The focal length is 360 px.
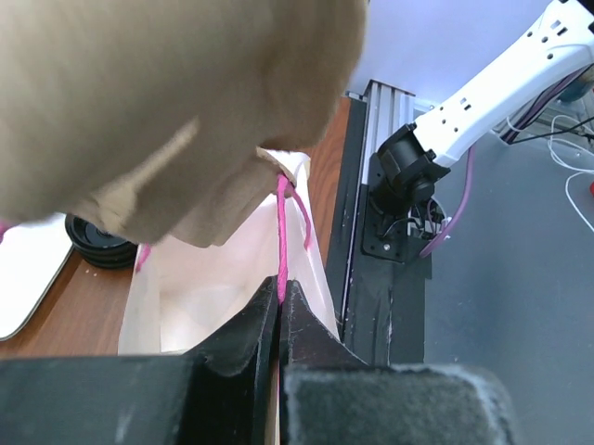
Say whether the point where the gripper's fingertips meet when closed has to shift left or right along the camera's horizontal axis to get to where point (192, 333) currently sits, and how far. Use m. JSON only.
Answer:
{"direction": "left", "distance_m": 0.111}

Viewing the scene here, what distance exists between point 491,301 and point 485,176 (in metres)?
0.256

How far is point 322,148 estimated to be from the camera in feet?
2.053

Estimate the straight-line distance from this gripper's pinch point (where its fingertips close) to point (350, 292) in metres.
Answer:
0.370

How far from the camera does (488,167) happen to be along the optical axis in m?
0.692

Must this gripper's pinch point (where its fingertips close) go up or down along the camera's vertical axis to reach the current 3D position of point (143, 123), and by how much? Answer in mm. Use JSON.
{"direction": "up", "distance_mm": 37}

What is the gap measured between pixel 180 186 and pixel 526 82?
0.414 m

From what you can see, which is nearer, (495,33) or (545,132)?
(495,33)

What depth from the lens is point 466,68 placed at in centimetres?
68.0

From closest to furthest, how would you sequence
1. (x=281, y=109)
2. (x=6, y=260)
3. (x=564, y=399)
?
(x=281, y=109)
(x=6, y=260)
(x=564, y=399)

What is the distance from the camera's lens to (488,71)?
1.300 ft

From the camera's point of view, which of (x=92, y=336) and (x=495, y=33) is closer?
(x=92, y=336)

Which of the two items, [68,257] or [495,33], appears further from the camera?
[495,33]

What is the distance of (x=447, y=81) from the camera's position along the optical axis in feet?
2.330

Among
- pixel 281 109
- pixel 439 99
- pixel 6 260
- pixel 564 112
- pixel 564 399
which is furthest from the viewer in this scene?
pixel 564 112

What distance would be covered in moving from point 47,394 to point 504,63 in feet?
1.518

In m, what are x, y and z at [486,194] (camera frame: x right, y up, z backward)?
(0.335, 0.057, -0.654)

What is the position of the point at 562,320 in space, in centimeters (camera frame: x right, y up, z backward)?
(40.2, -14.7, -55.4)

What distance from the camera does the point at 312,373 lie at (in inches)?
1.31

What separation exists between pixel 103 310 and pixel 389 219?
16.07 inches

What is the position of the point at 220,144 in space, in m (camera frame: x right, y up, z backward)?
(-0.016, 0.016, -0.071)

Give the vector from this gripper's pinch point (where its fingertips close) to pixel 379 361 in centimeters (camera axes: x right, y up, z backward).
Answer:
(10.6, -15.0, -31.5)

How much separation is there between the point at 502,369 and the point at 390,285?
0.615 feet

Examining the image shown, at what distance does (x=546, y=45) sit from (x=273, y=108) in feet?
1.323

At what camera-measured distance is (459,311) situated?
522 millimetres

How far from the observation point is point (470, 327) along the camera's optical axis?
0.511 m

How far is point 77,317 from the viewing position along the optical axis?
409 millimetres
